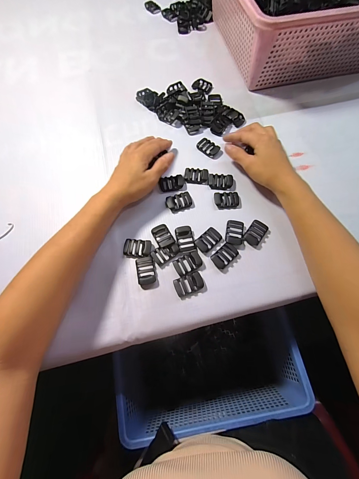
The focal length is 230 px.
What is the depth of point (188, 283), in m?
0.299
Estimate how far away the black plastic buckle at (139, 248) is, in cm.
32.2
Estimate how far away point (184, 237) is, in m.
0.325
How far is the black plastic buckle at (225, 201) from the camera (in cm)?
35.1
